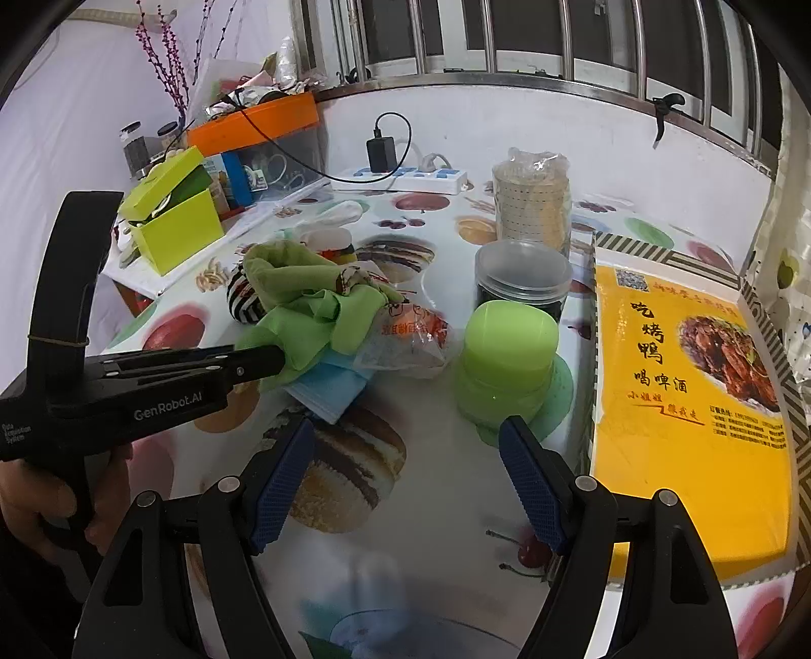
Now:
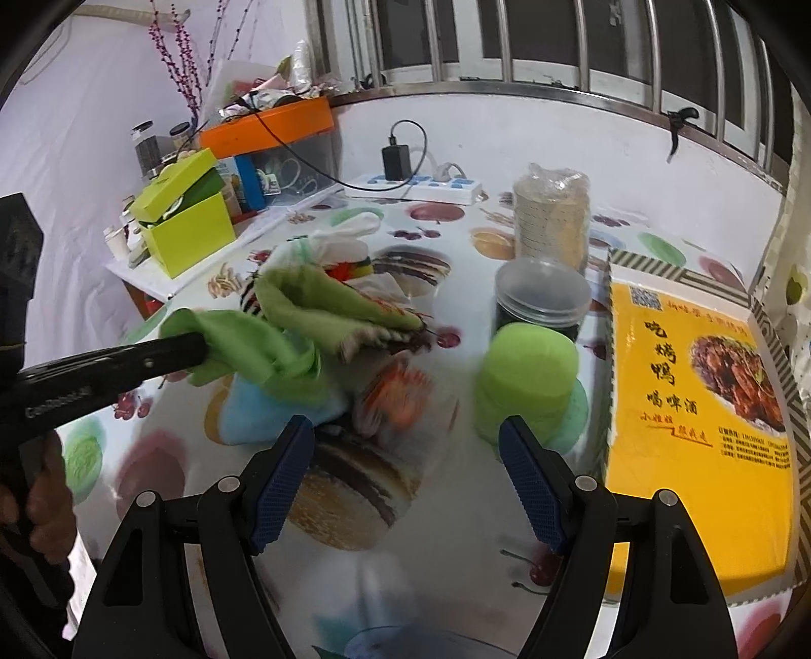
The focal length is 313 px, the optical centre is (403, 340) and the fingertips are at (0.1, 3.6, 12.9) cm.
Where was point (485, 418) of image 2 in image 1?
[468, 396]
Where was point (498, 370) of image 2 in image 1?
[476, 346]
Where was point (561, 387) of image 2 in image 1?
[540, 362]
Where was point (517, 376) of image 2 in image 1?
[495, 351]
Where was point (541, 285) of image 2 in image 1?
[521, 265]
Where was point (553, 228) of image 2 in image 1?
[532, 209]
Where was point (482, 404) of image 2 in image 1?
[464, 383]
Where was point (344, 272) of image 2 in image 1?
[329, 257]
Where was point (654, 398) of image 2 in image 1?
[642, 376]
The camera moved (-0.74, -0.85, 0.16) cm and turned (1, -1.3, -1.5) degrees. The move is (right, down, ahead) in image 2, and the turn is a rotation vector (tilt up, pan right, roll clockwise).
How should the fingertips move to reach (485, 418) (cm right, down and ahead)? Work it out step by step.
Match in image 1: (468, 396)
Lens distortion: too large to triangulate
Estimated depth ~ 16.3 cm
Right of the camera ~ 4.5 cm
Down from the camera ~ 4.3 cm
From the fingertips = (right, down, depth) - fingertips = (4.5, 4.3, 16.3) - (0.1, 3.6, 12.9) = (4.4, 0.7, 3.4) cm
Between the fingers? no
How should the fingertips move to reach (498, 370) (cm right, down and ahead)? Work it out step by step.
Match in image 1: (476, 346)
Lens distortion: too large to triangulate
Estimated depth ~ 14.5 cm
Right of the camera = (x - centre x) * depth / focal length = (498 - 403) * 14.5 / 313 = 4.4 cm
Down from the camera = (y - centre y) * depth / focal length = (370 - 340) * 14.5 / 313 = 1.4 cm
From the fingertips = (right, down, depth) - fingertips = (4.4, 1.4, 14.5) - (0.1, 3.6, 12.9) = (4.3, -2.2, 1.6) cm
Between the fingers? no
